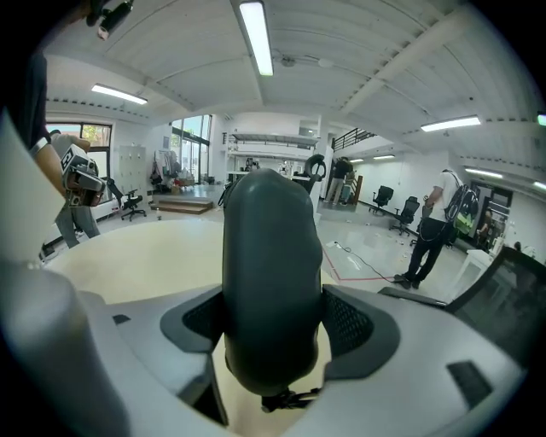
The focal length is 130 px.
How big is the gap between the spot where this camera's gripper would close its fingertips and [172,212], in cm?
378.9

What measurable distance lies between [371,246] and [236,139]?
375.3cm

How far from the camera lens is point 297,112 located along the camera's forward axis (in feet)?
8.36

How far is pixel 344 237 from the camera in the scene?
2.48 m

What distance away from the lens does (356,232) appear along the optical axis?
279.2 centimetres

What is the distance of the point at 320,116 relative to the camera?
2509 mm

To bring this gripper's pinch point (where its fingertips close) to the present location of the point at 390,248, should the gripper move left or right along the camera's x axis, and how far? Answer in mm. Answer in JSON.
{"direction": "right", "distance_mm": 2400}

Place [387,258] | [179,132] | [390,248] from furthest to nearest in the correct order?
[179,132] > [390,248] > [387,258]

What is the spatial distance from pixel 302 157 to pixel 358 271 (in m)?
2.33

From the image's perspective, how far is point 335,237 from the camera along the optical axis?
7.990ft

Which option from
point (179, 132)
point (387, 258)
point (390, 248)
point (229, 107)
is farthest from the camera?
point (179, 132)

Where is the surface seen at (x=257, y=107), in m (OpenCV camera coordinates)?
(-0.440, -2.770, 2.504)

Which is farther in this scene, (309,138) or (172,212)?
(172,212)

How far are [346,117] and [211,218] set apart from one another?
162.28 inches

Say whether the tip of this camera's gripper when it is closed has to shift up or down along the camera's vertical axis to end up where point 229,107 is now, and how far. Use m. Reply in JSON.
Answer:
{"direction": "up", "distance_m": 2.881}

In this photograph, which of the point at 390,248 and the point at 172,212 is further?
the point at 172,212

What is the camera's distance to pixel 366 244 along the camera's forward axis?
227.5 centimetres

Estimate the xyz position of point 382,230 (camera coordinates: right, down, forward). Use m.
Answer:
(3.138, 0.245, 3.145)

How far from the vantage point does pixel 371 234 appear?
2.79m

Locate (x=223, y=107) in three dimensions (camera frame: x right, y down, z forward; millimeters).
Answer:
(-1289, -2849, 2490)

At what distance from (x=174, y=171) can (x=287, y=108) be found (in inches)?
174.81

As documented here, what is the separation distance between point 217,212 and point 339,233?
9.670 feet

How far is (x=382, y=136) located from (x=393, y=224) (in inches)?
109.52

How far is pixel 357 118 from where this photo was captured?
95.45 inches

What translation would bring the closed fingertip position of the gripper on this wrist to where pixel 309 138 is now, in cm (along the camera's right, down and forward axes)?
(68.4, -171.7, 217.9)

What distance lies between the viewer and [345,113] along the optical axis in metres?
2.27
